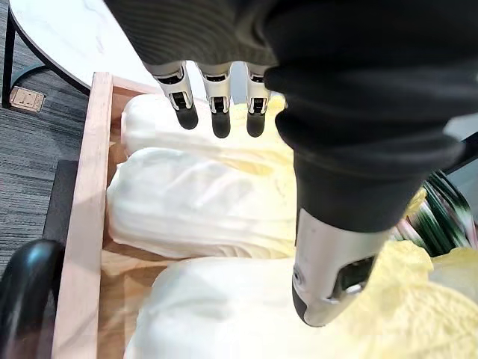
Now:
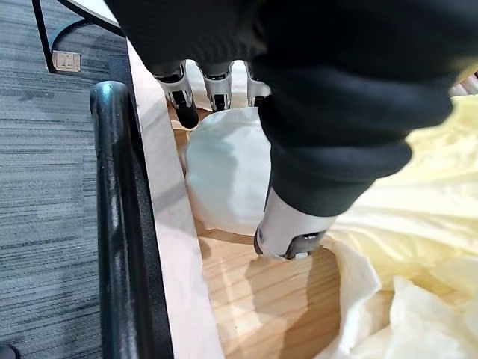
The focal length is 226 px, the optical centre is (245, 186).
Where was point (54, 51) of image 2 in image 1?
[15, 87]
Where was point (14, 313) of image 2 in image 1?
out of view
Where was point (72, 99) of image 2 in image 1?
[19, 139]
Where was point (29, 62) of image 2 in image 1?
out of view
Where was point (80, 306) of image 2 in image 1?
out of view
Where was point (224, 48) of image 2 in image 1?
on the gripper
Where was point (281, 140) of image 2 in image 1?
on the gripper
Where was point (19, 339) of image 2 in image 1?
out of view
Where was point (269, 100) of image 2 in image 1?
on the gripper
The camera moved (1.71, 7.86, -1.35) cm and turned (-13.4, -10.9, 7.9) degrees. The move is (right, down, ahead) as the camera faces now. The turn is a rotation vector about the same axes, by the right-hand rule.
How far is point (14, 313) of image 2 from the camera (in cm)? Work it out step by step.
In image 1: out of view, so can't triangulate
Depth by eye ~ 55.6 cm
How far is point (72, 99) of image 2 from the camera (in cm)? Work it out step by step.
In image 1: (19, 139)
Lens distortion: small
With the camera's turn undone = (19, 139) rotated by (13.4, 10.9, -7.9) degrees = (75, 119)
Shift in y = 119 - 99 = 20 px
Pixels from centre = 119 - 186 = -67 px
Depth = (focal length * move down - pixels from centre * move ahead) / shift = (226 * 7.86 - (-67) * (-1.35)) / 20 = (1776.36 - 90.45) / 20 = 1685.91 / 20 = 84.3 cm
